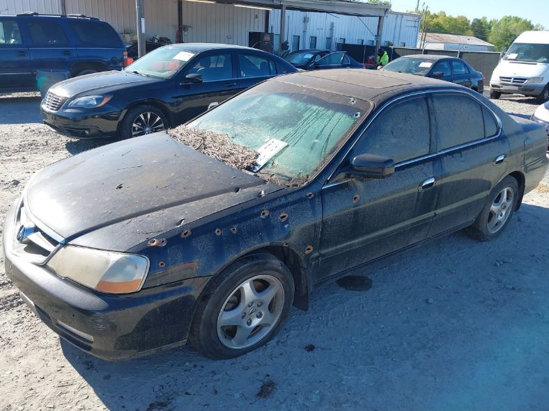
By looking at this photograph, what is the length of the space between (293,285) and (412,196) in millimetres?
1232

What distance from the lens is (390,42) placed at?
3314cm

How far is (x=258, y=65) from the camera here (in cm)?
826

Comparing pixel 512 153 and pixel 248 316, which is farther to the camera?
pixel 512 153

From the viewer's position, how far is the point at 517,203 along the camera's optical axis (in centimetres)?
498

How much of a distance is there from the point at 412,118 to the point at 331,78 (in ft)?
2.60

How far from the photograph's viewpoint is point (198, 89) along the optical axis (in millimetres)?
7434

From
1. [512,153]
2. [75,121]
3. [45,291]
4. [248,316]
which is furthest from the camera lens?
[75,121]

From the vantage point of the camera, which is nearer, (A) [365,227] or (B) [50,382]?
(B) [50,382]

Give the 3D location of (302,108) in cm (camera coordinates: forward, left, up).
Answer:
(367, -22, 77)

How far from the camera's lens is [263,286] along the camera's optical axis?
119 inches

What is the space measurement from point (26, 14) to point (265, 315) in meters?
10.6

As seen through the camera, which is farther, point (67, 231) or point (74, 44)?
point (74, 44)

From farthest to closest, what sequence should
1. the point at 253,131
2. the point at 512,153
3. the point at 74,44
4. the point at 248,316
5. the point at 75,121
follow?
the point at 74,44, the point at 75,121, the point at 512,153, the point at 253,131, the point at 248,316

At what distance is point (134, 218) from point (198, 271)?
49 centimetres

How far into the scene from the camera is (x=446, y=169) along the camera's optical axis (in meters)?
3.83

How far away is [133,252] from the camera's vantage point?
8.00 ft

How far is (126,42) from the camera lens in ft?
63.1

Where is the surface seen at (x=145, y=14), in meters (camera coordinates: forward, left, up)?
(20.39, 5.64, 8.33)

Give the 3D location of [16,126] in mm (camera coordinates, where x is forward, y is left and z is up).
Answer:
(8534, 4699, 1446)

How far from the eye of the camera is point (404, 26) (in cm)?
3425

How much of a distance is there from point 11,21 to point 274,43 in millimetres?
15235

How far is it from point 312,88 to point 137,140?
1548 millimetres
